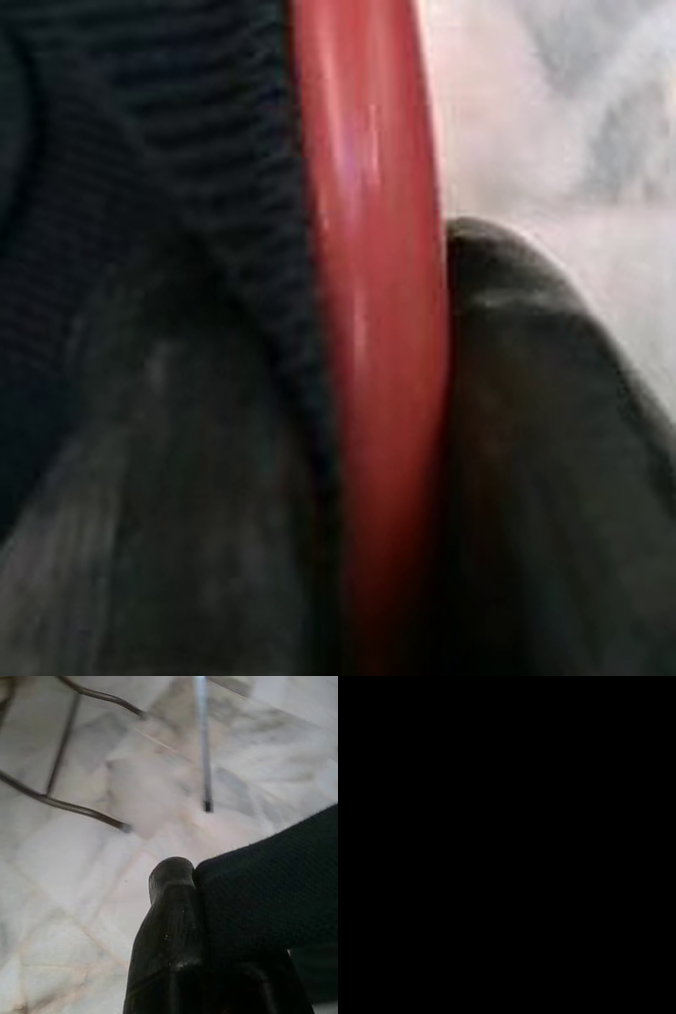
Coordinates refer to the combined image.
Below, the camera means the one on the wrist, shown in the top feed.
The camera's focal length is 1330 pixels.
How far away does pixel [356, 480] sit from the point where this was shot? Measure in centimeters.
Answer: 6.8 centimeters.
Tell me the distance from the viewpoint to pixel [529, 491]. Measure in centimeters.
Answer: 6.4 centimeters.
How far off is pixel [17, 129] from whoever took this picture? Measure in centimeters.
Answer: 9.4 centimeters.
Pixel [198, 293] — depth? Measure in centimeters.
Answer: 7.0 centimeters.
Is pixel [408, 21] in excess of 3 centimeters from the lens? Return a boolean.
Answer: True
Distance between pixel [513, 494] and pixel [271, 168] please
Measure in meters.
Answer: 0.021 meters.
